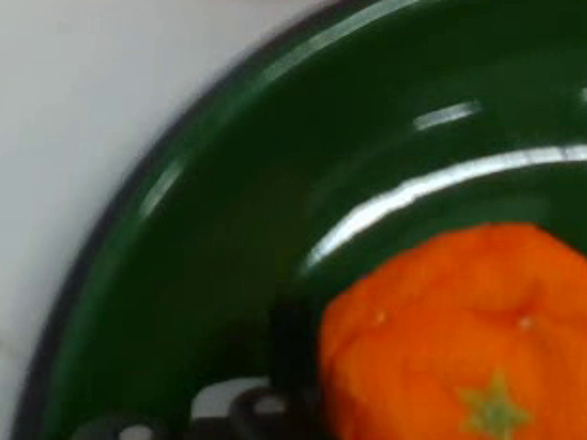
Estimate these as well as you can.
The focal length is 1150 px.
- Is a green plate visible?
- yes
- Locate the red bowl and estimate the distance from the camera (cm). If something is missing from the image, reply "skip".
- skip
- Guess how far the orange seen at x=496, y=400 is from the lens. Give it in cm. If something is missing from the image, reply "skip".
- 15.7 cm
